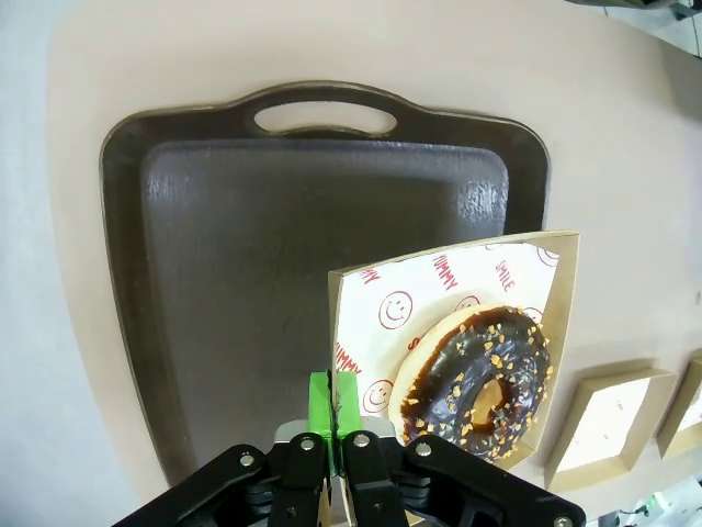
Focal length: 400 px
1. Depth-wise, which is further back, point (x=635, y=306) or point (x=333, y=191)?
point (x=635, y=306)
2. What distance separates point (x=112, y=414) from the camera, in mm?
around 306 millimetres
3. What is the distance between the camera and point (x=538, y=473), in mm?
around 363 millimetres
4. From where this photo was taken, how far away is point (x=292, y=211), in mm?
around 255 millimetres
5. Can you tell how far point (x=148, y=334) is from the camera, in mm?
around 271 millimetres
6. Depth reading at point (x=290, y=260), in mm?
around 265 millimetres
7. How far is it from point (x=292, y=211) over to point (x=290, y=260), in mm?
around 34 millimetres
